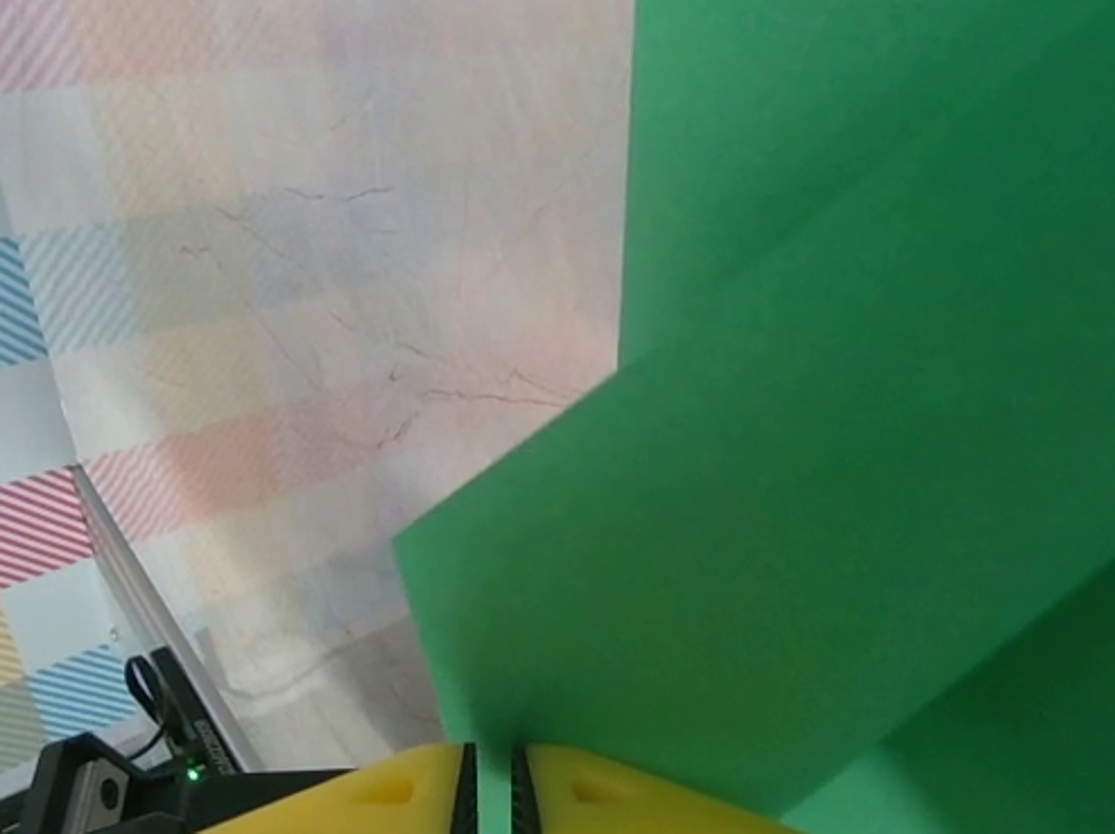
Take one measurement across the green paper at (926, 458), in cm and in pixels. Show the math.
Actual size ~ 3.2 cm
Opposite edges: (769, 257), (1045, 610)
Apparent size = sqrt((1045 - 769)**2 + (610 - 257)**2) = 448 px
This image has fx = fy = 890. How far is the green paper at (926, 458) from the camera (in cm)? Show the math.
Distance = focal length * actual size / apparent size = 890 * 3.2 / 448 = 6.4 cm
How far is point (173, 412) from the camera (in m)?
0.317
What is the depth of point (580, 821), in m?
0.071
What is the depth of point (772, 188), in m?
0.079
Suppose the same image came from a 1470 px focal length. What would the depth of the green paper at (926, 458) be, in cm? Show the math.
Distance = focal length * actual size / apparent size = 1470 * 3.2 / 448 = 10.5 cm
